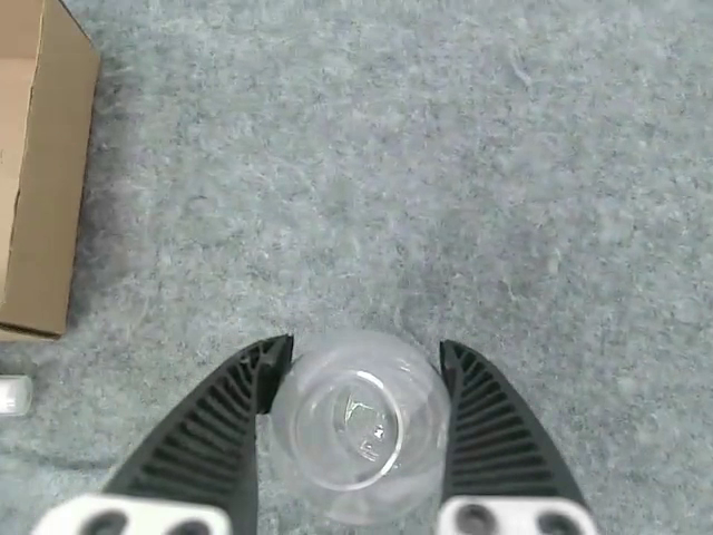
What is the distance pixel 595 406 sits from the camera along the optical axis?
9.62 inches

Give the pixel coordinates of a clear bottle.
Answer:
(360, 429)

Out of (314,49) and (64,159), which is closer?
(64,159)

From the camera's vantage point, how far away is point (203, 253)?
252mm

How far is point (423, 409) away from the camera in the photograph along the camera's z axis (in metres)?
0.124

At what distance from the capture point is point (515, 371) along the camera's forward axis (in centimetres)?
24.6

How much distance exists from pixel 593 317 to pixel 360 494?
180 millimetres

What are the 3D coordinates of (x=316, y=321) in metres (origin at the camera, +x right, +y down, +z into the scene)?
(-0.025, 0.026, 0.246)

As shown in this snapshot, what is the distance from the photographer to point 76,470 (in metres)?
0.222

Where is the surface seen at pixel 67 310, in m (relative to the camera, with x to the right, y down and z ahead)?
(-0.141, 0.019, 0.237)

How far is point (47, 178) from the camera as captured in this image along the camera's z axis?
220 mm

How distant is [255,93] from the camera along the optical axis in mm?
278

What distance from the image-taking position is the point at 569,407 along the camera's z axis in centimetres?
24.3

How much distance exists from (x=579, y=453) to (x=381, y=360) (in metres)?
0.160

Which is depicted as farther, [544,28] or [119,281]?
[544,28]

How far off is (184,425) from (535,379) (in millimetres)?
191

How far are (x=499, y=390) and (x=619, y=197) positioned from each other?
20.6cm

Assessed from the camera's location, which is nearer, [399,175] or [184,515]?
[184,515]
